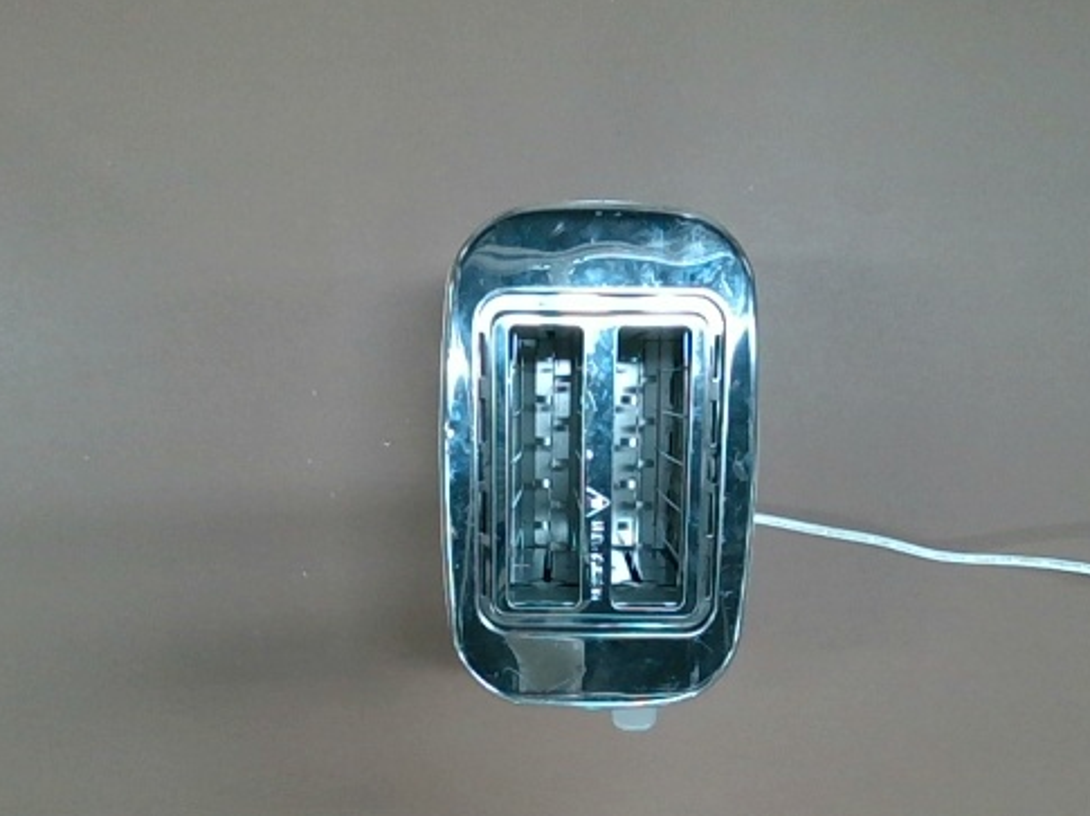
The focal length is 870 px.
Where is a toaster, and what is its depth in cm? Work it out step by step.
Position in the image: (603, 446)
Edges: (597, 205), (597, 706)
Size in the image = 706 − 205 = 501 px
Actual size ≈ 24.9 cm
Depth = focal length × actual size ÷ size in the image = 870 × 24.9 ÷ 501 = 43.2 cm
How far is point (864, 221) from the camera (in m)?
0.581
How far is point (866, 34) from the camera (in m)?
0.562
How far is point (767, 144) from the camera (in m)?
0.573
